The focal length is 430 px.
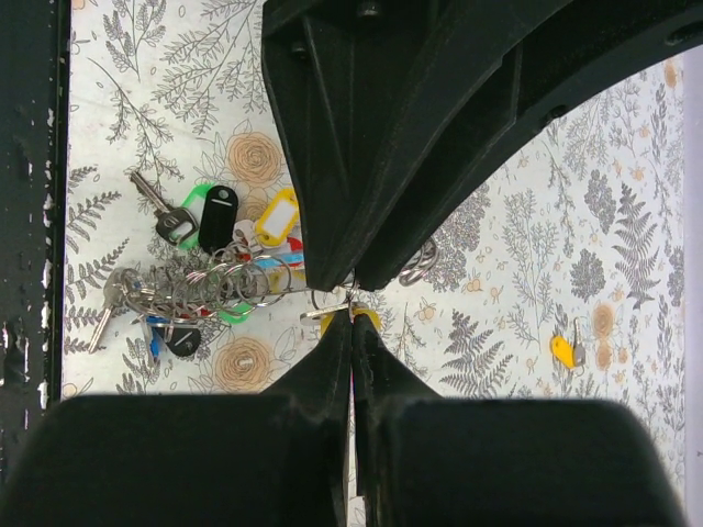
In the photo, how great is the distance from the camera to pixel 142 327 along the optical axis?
0.887ft

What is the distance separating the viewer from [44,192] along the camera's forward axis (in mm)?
247

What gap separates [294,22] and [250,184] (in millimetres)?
199

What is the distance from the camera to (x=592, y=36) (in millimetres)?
92

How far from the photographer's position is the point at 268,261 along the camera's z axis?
0.996 feet

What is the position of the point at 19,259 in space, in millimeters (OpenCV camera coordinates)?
(-191, -5, 241)

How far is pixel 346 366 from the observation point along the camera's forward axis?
0.315 ft

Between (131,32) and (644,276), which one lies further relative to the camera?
(644,276)

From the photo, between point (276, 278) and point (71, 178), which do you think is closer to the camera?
point (71, 178)

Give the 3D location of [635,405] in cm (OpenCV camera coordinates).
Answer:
(34.0, 16.7, 51.7)

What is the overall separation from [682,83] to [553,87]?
2.142ft

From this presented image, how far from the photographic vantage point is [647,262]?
0.532m

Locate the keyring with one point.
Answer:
(209, 284)

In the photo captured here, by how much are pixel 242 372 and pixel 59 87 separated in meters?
0.210

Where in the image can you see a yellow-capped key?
[376, 318]

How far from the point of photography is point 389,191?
0.114m

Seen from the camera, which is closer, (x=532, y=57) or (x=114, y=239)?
(x=532, y=57)

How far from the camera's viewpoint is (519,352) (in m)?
0.425

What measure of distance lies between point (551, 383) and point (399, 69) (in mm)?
430
